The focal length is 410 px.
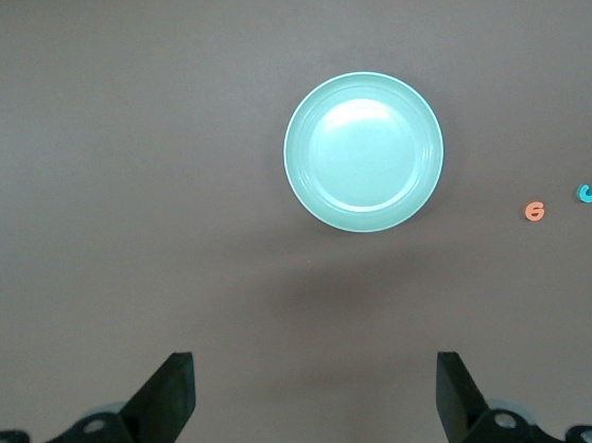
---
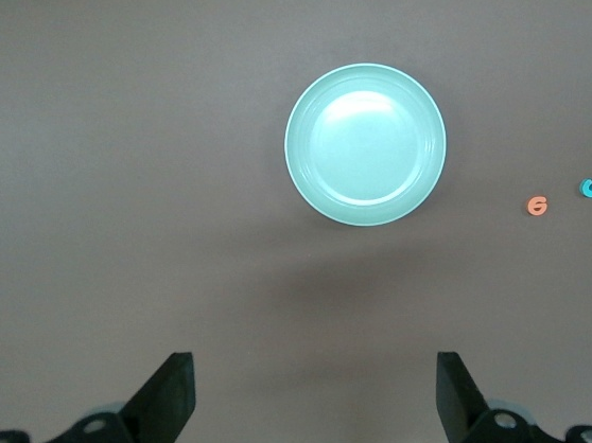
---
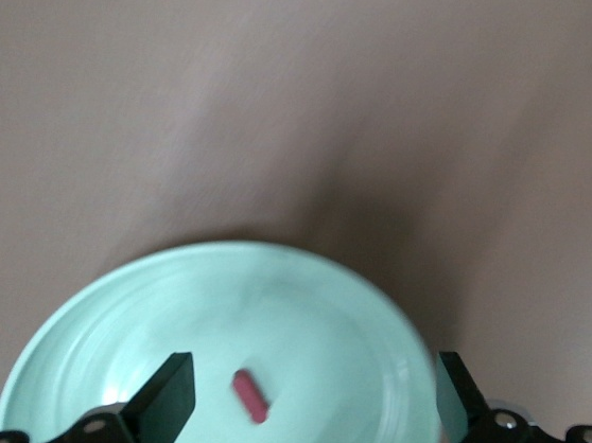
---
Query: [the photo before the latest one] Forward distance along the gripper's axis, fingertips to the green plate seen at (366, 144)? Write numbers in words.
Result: three hundred sixty-six millimetres
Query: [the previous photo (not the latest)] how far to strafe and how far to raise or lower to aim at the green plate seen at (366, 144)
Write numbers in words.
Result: right by forty millimetres, up by one hundred eight millimetres
